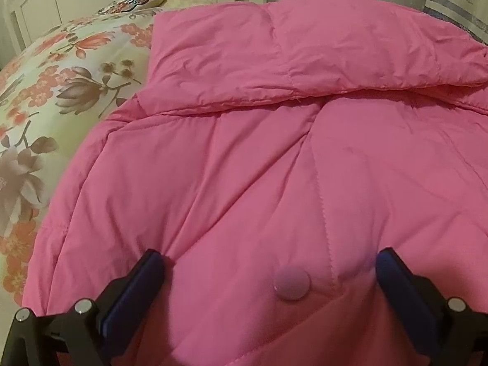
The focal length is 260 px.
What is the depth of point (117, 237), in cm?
9.7
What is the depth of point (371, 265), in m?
0.098
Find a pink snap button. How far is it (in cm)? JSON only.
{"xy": [292, 283], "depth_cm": 9.1}
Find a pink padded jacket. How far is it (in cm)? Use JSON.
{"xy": [312, 164], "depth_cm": 13.2}
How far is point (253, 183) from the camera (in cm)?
12.4
